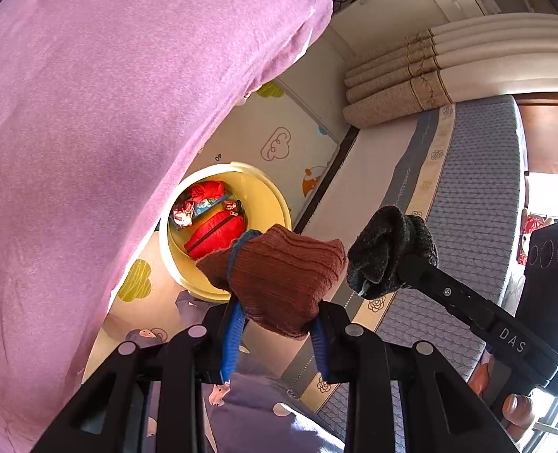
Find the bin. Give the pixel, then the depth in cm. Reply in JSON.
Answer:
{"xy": [271, 202], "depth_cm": 54.2}

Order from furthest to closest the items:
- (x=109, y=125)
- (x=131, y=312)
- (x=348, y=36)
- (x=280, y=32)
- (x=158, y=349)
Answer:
(x=348, y=36) > (x=131, y=312) > (x=280, y=32) > (x=109, y=125) > (x=158, y=349)

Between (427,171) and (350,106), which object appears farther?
(350,106)

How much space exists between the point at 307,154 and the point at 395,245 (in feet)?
2.488

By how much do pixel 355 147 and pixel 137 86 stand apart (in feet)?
2.661

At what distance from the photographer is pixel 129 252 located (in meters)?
0.302

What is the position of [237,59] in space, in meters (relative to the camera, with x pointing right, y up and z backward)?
(-0.042, 0.175, -0.202)

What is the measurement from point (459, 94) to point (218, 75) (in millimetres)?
638

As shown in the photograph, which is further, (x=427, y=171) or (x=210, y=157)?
(x=210, y=157)

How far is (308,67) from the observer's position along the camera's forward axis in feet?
2.618

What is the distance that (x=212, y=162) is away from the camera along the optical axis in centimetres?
68.4

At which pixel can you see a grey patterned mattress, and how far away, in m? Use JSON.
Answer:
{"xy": [468, 202], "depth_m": 0.355}

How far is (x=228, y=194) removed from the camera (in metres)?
0.673

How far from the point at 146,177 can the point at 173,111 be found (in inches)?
2.58

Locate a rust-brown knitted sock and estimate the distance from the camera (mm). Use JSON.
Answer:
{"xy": [286, 283], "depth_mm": 92}

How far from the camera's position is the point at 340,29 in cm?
73.6

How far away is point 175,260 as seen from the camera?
52.5 centimetres

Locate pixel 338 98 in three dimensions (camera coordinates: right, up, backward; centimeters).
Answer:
(24.9, 53.7, -87.4)

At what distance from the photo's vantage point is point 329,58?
838mm

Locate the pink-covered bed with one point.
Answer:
(81, 125)

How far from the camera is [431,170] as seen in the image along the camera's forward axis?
0.462 metres
